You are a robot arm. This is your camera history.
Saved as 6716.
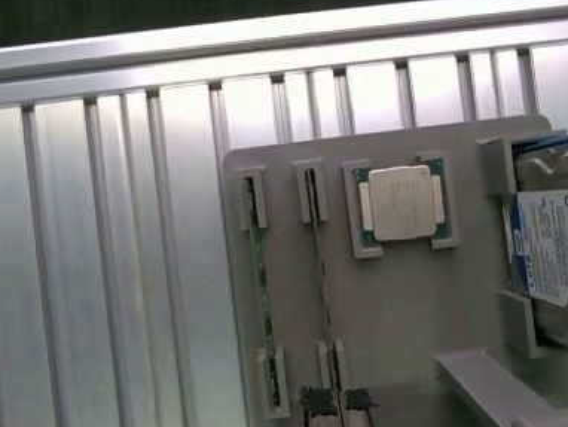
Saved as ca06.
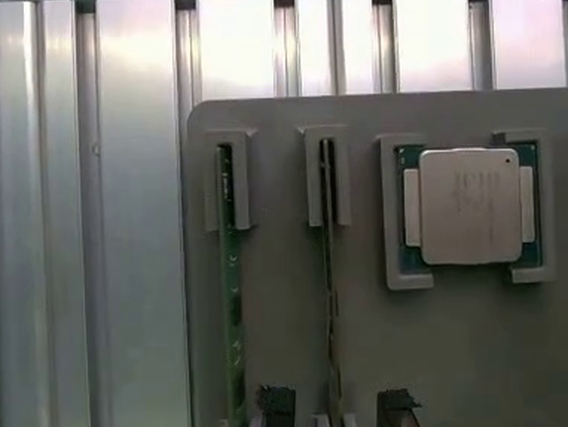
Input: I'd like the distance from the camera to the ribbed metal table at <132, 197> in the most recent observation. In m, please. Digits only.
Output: 0.235
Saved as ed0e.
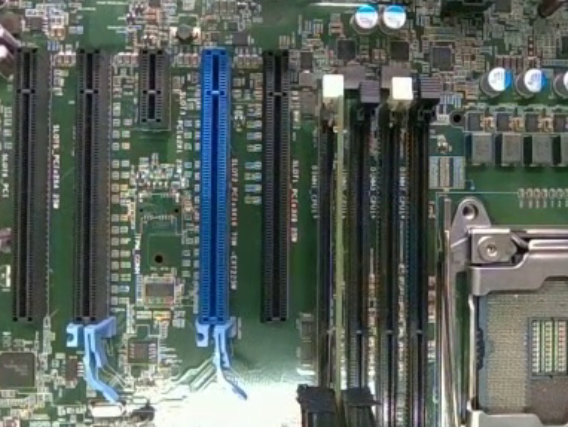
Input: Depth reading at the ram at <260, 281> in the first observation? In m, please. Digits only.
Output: 0.353
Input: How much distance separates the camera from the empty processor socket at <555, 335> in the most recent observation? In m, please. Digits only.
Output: 0.202
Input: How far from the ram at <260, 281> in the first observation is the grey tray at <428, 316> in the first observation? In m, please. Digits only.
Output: 0.106
